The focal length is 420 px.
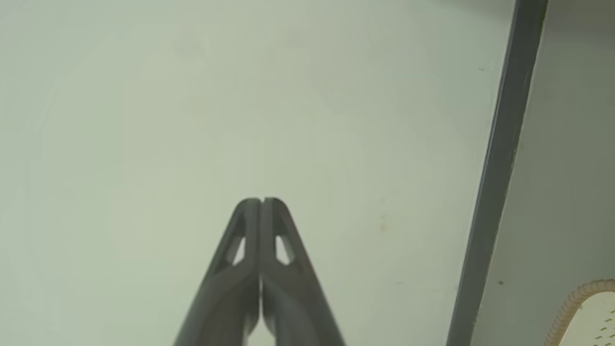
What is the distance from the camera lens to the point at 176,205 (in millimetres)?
597

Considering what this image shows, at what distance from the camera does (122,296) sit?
0.634 meters

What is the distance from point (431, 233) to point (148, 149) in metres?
0.469

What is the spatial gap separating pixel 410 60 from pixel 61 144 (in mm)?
473

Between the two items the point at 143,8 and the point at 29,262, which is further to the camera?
the point at 29,262

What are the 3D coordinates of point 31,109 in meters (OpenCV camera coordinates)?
(-0.338, -0.079, 0.500)

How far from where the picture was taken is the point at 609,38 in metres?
0.514

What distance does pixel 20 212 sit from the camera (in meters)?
0.545

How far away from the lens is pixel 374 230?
27.16 inches

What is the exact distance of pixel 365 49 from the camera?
568 millimetres

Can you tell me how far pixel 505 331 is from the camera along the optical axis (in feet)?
2.410

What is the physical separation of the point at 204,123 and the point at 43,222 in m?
0.266

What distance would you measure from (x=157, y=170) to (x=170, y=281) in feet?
0.628

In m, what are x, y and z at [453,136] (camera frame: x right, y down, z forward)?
(0.218, -0.054, 0.652)

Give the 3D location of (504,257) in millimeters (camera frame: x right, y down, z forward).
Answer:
(333, 144, 724)

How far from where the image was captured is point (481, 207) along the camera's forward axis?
0.713 m

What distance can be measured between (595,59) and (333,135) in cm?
33.3

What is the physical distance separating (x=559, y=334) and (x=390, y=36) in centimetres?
39.9

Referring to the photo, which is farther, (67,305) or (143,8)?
(67,305)

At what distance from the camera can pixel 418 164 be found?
658 millimetres
